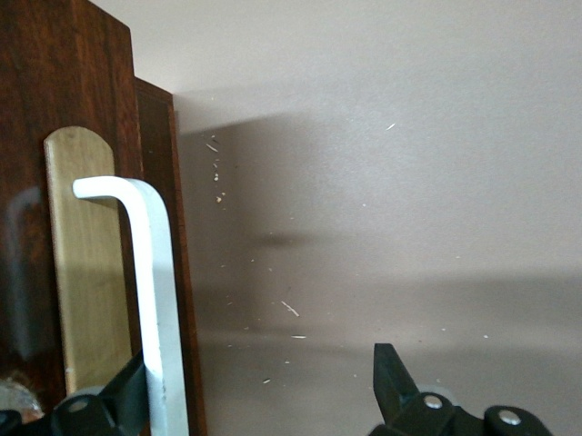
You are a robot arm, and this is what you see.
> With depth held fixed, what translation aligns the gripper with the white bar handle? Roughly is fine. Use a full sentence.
The gripper is lined up with the white bar handle once it moves 2 inches left and 3 inches up.
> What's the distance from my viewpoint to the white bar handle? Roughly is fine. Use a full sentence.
Along the camera's viewing axis, the white bar handle is 5 inches out.
